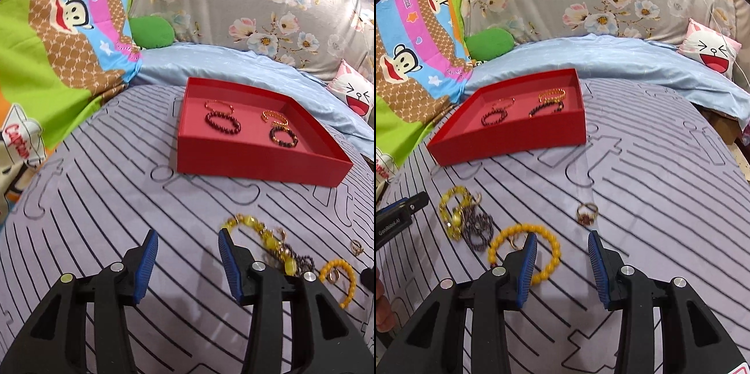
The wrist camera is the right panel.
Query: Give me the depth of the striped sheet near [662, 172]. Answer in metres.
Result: Approx. 0.181 metres
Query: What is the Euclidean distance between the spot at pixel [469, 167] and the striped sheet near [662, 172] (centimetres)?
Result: Approx. 25.4 centimetres
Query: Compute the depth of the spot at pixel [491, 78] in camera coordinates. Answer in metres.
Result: Approx. 0.487 metres
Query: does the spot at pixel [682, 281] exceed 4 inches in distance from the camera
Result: No
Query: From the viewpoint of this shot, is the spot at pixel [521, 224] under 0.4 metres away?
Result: Yes
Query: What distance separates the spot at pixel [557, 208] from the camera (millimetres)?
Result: Approx. 174 millimetres
